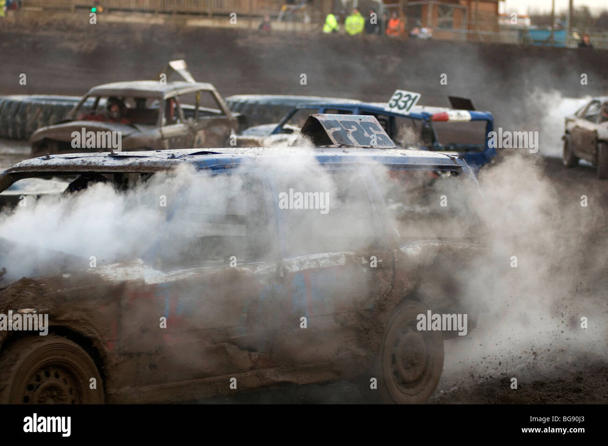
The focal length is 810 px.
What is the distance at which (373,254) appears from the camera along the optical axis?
484 centimetres

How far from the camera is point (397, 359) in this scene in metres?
4.98

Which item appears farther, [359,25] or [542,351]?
[359,25]

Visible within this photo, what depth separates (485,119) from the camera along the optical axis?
498 inches

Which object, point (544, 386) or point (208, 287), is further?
point (544, 386)

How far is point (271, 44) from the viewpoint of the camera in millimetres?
27609

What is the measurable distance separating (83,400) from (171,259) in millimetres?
788

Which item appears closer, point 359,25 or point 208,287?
point 208,287

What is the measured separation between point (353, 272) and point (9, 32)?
24.1 m

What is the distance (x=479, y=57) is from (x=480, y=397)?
24524 mm

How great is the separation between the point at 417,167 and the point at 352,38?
2358 cm

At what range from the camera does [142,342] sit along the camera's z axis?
3.86m

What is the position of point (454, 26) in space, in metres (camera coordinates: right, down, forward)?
(5.79, -7.56, 31.19)

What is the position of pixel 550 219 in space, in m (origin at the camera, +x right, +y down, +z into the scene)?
(3.59, -0.05, 11.80)

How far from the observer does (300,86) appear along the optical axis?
26.5 m

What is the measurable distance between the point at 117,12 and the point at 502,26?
14713 millimetres

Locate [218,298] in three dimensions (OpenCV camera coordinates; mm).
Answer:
(-436, 387, 4133)

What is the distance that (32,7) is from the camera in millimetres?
27781

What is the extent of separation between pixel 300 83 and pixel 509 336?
68.3 ft

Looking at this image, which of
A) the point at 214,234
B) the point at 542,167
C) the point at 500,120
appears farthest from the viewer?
the point at 500,120

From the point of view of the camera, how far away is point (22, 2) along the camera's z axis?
28031mm

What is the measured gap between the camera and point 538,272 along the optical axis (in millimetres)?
8547

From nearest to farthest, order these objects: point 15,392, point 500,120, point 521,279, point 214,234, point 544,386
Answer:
point 15,392
point 214,234
point 544,386
point 521,279
point 500,120
